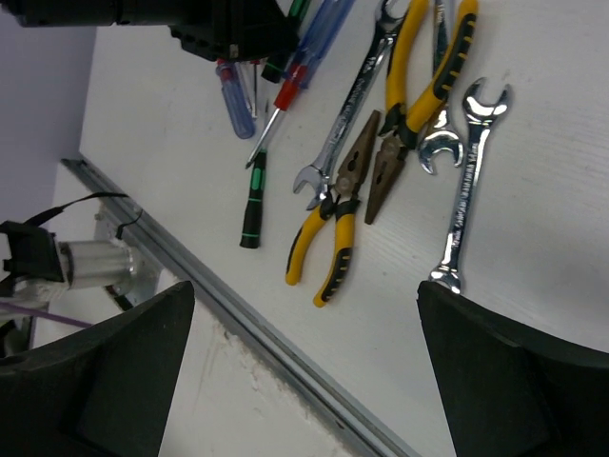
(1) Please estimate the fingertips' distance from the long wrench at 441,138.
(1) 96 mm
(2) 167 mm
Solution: (2)
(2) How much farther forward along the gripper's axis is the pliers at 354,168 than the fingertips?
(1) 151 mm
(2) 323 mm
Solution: (1)
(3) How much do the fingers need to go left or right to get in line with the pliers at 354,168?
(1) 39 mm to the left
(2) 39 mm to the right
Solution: (2)
